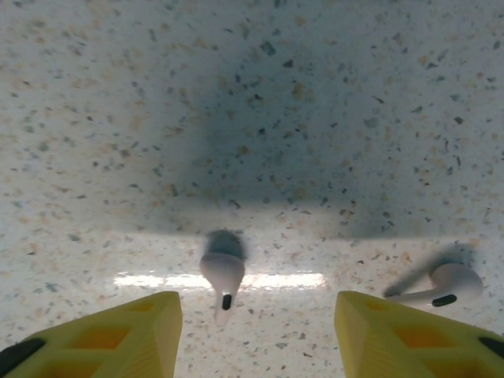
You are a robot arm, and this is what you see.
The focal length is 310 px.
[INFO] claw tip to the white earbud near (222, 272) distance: 0.7 in.
